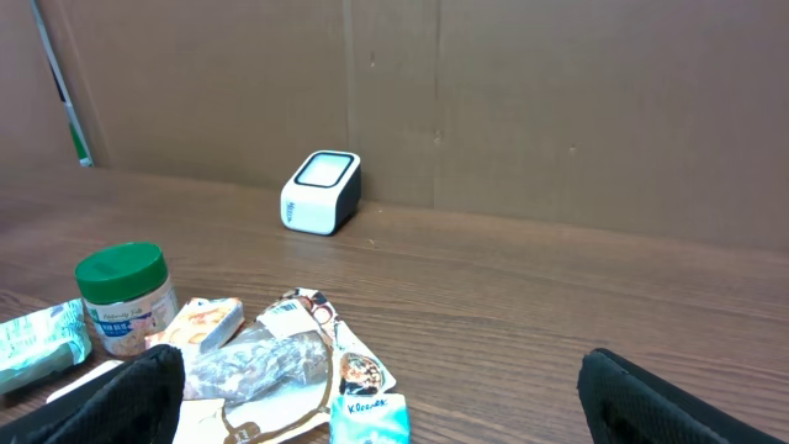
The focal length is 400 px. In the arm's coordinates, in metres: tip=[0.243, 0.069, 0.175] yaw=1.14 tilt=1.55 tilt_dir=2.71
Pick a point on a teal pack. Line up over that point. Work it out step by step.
Teal pack: at (367, 417)
Where the gripper would land: below the image
Error right in the image ≈ -0.017 m
Error up in the image ≈ 0.113 m
Image right, in the arm's axes = (cos(yaw), sin(yaw)) = (cos(1.14), sin(1.14)) = (0.418, 0.909)
Image up, in the arm's axes = (-sin(yaw), cos(yaw)) = (-0.909, 0.418)
Move = error right × image right + error up × image up = -0.017 × (0.418, 0.909) + 0.113 × (-0.909, 0.418) = (-0.110, 0.032) m
Goal = tip + move = (0.243, 0.069) + (-0.110, 0.032) = (0.133, 0.101) m
Length of the move = √((-0.110)² + 0.032²) = 0.115 m
Lined up already (within 0.02 m)? 0.115 ≥ 0.02, so no
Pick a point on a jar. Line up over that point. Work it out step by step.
Jar: at (121, 275)
Where the gripper would land: below the image
Error right in the image ≈ -0.224 m
Error up in the image ≈ 0.205 m
Image right, in the arm's axes = (cos(yaw), sin(yaw)) = (cos(1.14), sin(1.14)) = (0.418, 0.909)
Image up, in the arm's axes = (-sin(yaw), cos(yaw)) = (-0.909, 0.418)
Move = error right × image right + error up × image up = -0.224 × (0.418, 0.909) + 0.205 × (-0.909, 0.418) = (-0.280, -0.118) m
Goal = tip + move = (0.243, 0.069) + (-0.280, -0.118) = (-0.037, -0.049) m
Length of the move = √((-0.280)² + (-0.118)²) = 0.304 m
Lined up already (within 0.02 m)? 0.304 ≥ 0.02, so no
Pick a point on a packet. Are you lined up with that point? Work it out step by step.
Packet: at (44, 341)
Where the gripper would land: below the image
Error right in the image ≈ -0.293 m
Error up in the image ≈ 0.185 m
Image right, in the arm's axes = (cos(yaw), sin(yaw)) = (cos(1.14), sin(1.14)) = (0.418, 0.909)
Image up, in the arm's axes = (-sin(yaw), cos(yaw)) = (-0.909, 0.418)
Move = error right × image right + error up × image up = -0.293 × (0.418, 0.909) + 0.185 × (-0.909, 0.418) = (-0.291, -0.189) m
Goal = tip + move = (0.243, 0.069) + (-0.291, -0.189) = (-0.048, -0.120) m
Length of the move = √((-0.291)² + (-0.189)²) = 0.347 m
Lined up (within 0.02 m)? 0.347 ≥ 0.02, so no
